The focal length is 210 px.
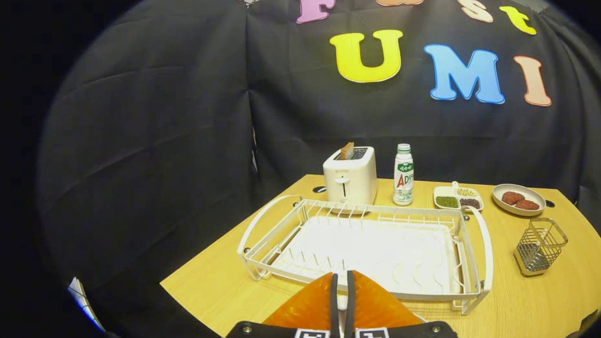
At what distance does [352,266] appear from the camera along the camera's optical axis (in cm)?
35.4

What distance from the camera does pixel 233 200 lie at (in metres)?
0.975

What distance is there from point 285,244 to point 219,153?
0.612 m

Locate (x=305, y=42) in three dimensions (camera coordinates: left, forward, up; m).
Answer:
(0.016, 0.810, 0.669)

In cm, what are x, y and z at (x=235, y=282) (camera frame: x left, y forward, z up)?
(14.5, 35.3, -25.2)

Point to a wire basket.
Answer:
(540, 246)

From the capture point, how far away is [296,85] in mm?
896

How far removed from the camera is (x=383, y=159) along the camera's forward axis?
84.4 cm

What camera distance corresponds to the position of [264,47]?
89.0cm

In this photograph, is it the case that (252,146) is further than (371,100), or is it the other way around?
(252,146)

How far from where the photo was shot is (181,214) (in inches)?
30.41

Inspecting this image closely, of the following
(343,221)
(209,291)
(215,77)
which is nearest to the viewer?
(209,291)

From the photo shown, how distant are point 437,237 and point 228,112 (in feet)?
3.160

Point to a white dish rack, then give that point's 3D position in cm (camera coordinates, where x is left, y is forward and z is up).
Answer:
[366, 250], at (-13.1, 38.9, -19.4)

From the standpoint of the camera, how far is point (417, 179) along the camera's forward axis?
2.626ft

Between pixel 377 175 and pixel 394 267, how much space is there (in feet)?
1.986

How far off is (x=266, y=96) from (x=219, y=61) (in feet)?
1.067

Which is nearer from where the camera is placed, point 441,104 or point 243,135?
point 441,104

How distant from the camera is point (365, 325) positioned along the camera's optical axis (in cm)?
6.6
